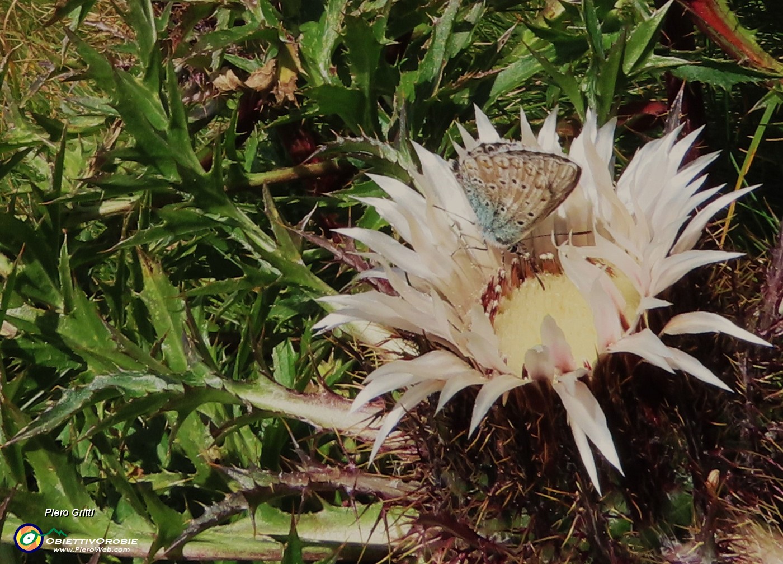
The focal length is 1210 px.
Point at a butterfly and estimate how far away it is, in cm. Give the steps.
Location: (514, 187)
Edges: (465, 191), (578, 180)
Size in the image = √((578 - 465)² + (191 - 180)²) = 114 px
Actual size ≈ 1.9 cm
Depth = focal length × actual size / size in the image = 1210 × 1.9 / 114 = 20.2 cm
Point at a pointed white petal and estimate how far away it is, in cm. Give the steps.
Location: (708, 326)
Edges: (669, 320), (771, 345)
Size in the image = √((771 - 669)² + (345 - 320)²) = 105 px
Actual size ≈ 1.6 cm
Depth = focal length × actual size / size in the image = 1210 × 1.6 / 105 = 18.4 cm
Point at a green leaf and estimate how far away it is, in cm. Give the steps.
Location: (92, 397)
Edges: (5, 444), (177, 383)
Size in the image = √((177 - 5)² + (444 - 383)²) = 182 px
Actual size ≈ 3.5 cm
Depth = focal length × actual size / size in the image = 1210 × 3.5 / 182 = 23.3 cm
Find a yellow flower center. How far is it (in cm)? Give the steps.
Location: (553, 302)
Edges: (490, 316), (637, 303)
Size in the image = √((637 - 490)² + (316 - 303)²) = 148 px
Actual size ≈ 2.4 cm
Depth = focal length × actual size / size in the image = 1210 × 2.4 / 148 = 19.6 cm
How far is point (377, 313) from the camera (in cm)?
19.6
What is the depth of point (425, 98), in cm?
26.7
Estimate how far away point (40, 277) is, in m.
0.267
